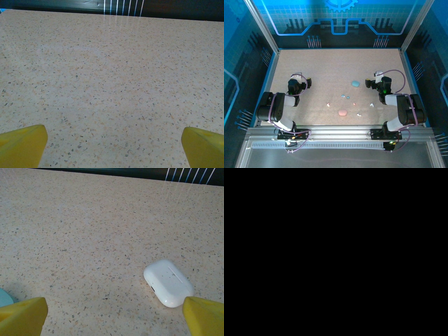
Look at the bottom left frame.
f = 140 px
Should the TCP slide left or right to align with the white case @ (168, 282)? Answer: I'm going with right.
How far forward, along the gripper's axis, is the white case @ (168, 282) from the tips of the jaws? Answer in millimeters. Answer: About 60 millimeters.
